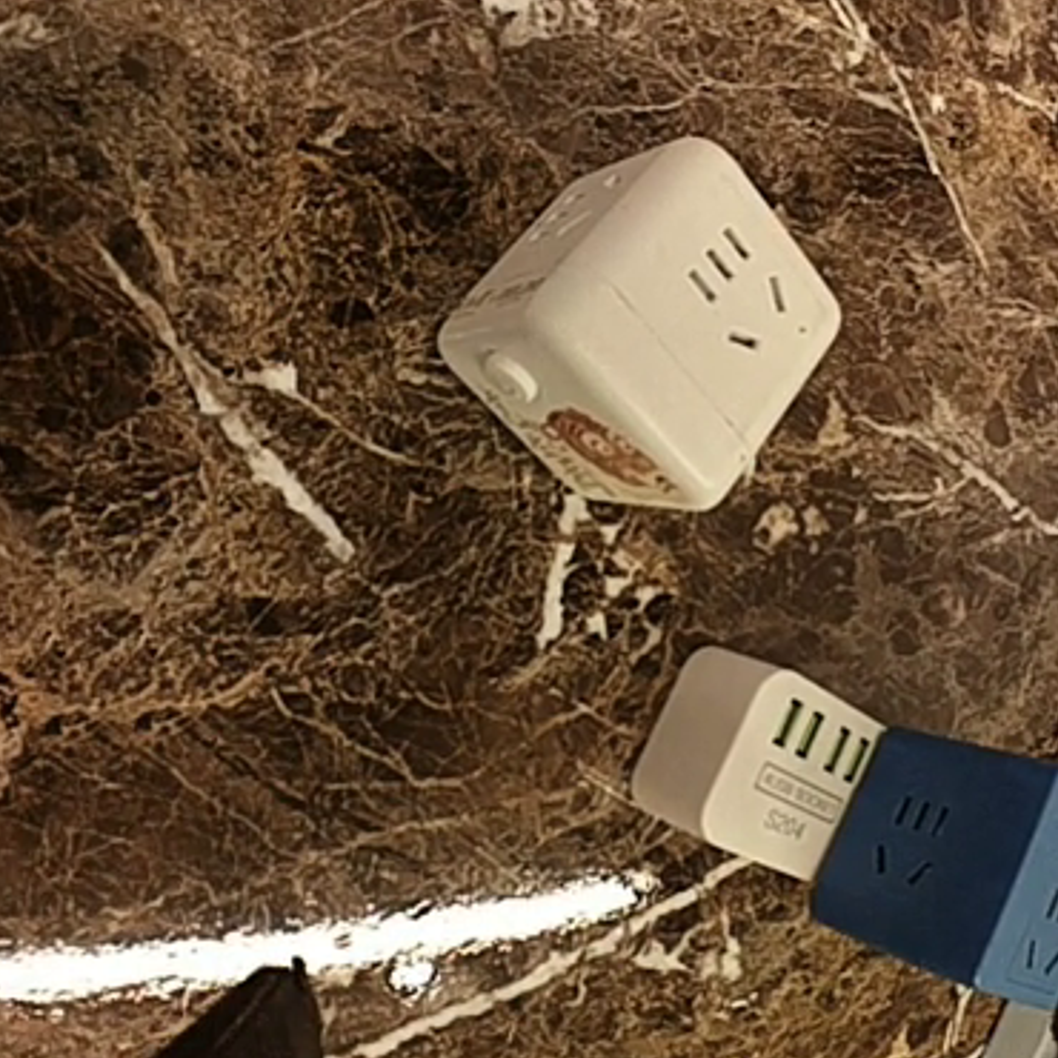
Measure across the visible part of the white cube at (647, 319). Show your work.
Real size: about 6.9 cm
Opposite edges: (543, 215), (767, 440)
Size in the image = sqrt((767 - 543)^2 + (440 - 215)^2) = 317 px
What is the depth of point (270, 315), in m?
0.191
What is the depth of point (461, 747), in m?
0.225
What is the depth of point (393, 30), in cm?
20.0
